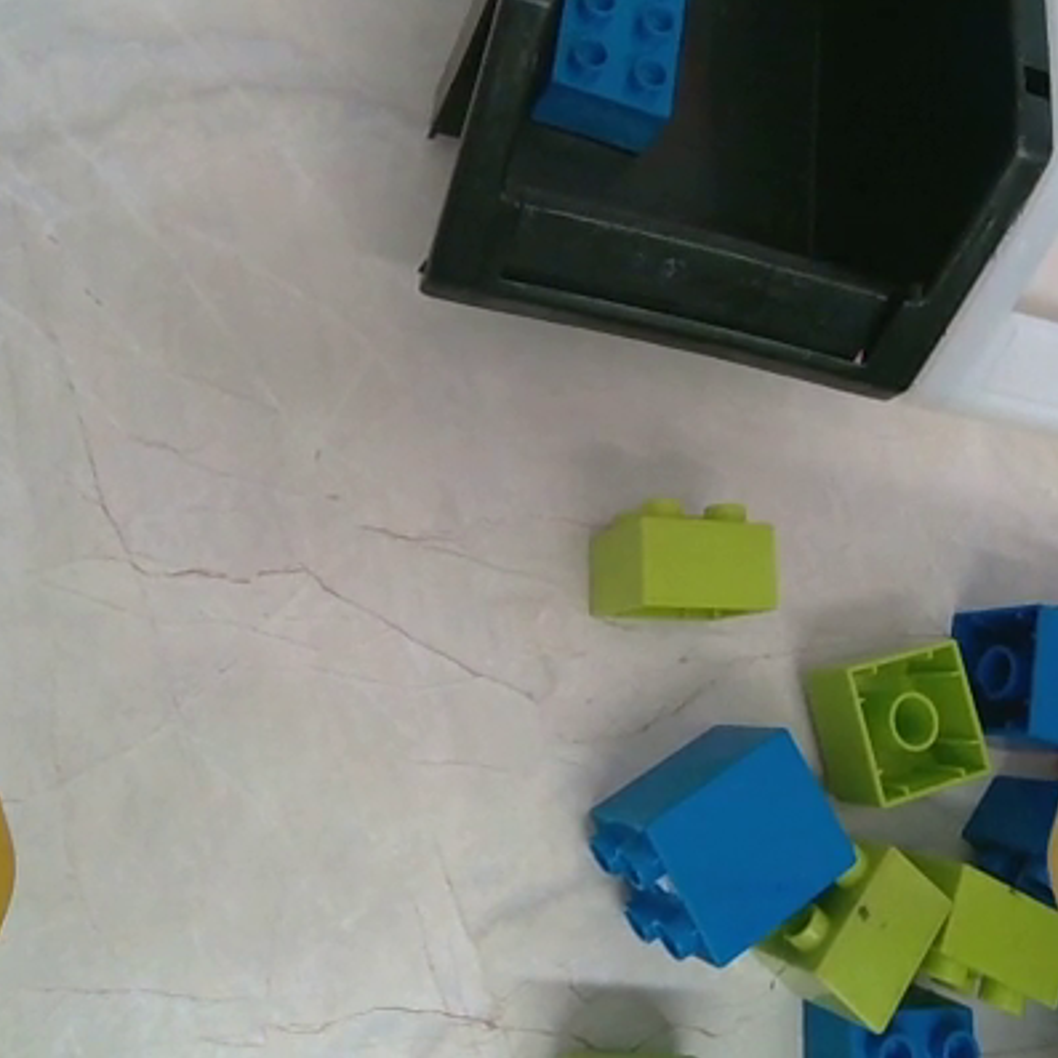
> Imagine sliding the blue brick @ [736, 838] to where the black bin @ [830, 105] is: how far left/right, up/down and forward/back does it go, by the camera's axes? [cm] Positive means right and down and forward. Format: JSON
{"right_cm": 4.3, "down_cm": -17.4, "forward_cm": 8.2}
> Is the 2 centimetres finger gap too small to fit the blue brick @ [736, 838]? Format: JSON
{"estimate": true}
